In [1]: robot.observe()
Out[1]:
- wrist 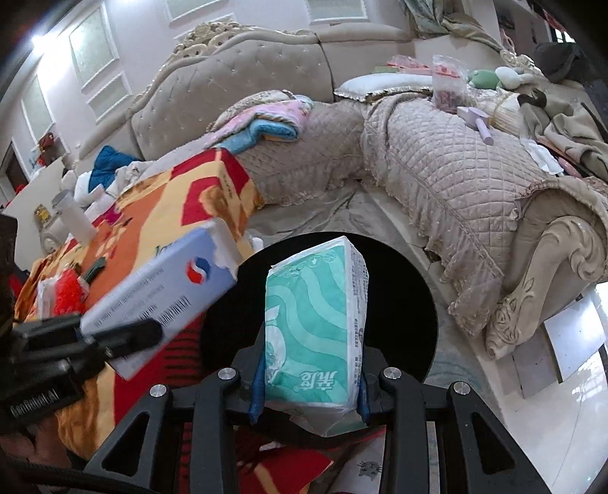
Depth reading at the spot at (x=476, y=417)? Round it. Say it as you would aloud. Five centimetres
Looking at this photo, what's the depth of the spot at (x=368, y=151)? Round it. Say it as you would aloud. Ninety-seven centimetres
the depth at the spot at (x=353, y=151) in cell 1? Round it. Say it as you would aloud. One hundred one centimetres
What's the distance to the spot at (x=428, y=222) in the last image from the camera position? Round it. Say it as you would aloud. Sixty-eight centimetres
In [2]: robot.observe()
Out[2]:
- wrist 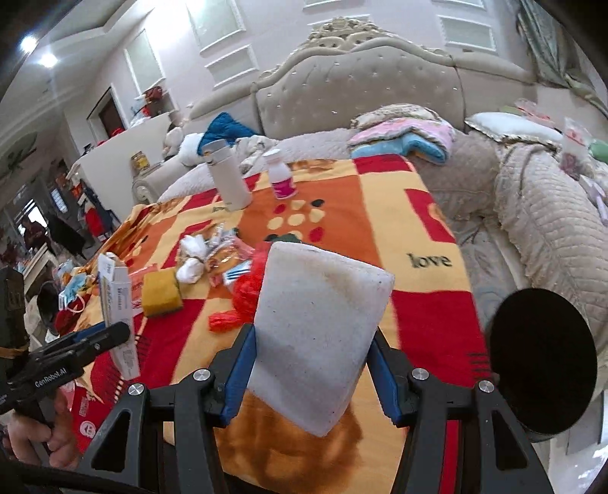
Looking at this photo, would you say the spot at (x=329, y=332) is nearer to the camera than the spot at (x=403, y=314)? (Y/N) Y
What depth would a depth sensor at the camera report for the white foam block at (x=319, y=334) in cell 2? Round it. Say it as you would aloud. Nine centimetres
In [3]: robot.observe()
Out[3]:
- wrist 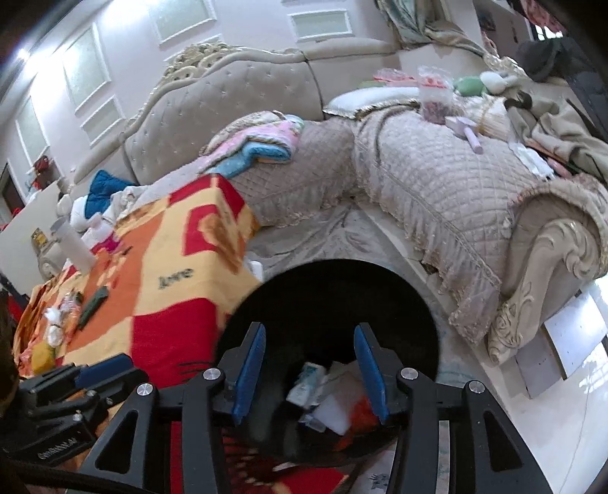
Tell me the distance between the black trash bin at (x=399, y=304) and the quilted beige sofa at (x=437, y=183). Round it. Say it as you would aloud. Fifty-one centimetres
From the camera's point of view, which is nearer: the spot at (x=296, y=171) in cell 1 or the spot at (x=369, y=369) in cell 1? The spot at (x=369, y=369) in cell 1
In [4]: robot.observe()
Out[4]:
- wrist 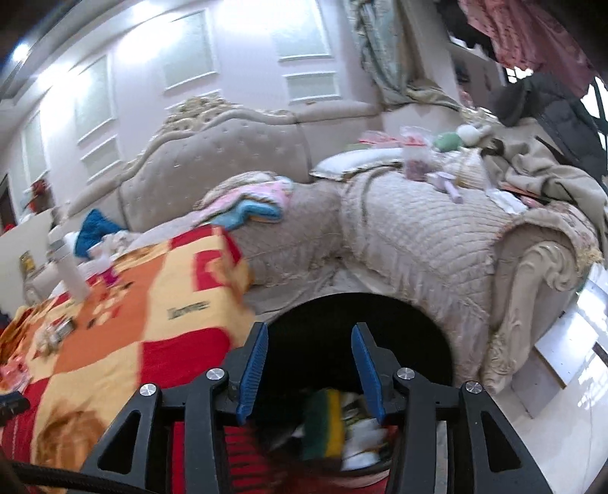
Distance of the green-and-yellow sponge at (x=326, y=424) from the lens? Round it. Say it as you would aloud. Twenty-five centimetres
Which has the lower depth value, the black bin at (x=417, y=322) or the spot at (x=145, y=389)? The spot at (x=145, y=389)
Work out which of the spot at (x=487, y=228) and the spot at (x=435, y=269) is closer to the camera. The spot at (x=487, y=228)
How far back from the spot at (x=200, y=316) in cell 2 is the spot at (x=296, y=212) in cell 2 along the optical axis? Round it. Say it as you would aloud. Thirteen centimetres
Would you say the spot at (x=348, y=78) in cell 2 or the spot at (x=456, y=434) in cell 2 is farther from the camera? The spot at (x=348, y=78) in cell 2
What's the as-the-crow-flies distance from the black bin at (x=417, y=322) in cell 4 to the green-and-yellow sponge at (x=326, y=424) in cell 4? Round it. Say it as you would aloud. Seventeen centimetres
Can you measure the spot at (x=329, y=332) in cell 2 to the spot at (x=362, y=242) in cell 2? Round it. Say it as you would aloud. Twenty-five centimetres
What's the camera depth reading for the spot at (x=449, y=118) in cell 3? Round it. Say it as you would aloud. Sixty-five centimetres
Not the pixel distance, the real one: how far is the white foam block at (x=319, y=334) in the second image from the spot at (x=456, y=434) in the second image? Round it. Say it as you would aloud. Sixteen centimetres
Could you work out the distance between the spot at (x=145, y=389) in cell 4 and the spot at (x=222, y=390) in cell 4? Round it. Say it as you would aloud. Three centimetres
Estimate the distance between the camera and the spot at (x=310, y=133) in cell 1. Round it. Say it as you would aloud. Ninety-three centimetres
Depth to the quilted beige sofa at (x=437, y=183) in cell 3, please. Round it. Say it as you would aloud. Fifty-five centimetres
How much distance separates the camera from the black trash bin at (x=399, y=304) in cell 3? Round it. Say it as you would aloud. Twenty-two centimetres
